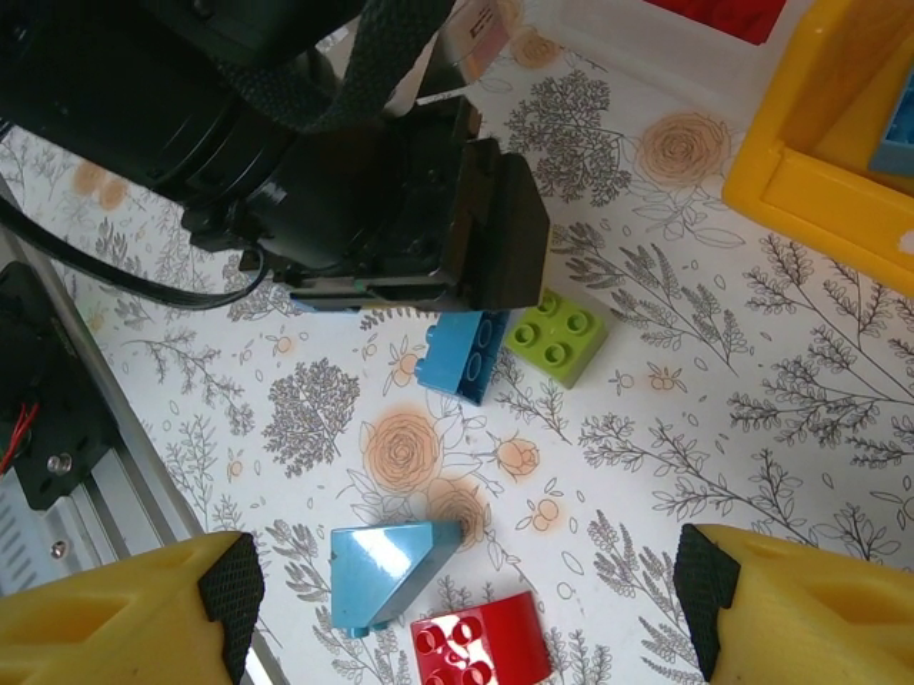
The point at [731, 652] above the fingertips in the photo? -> no
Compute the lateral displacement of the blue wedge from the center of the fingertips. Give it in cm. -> left: 3.0 centimeters
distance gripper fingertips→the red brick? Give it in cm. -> 14.5 centimeters
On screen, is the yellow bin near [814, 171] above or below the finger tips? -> above
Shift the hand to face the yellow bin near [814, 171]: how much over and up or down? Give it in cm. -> right: 12.4 centimeters, then up: 4.4 centimeters
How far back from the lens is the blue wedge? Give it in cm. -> 22.2 centimeters
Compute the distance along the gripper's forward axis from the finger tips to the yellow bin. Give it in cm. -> 13.0 centimeters
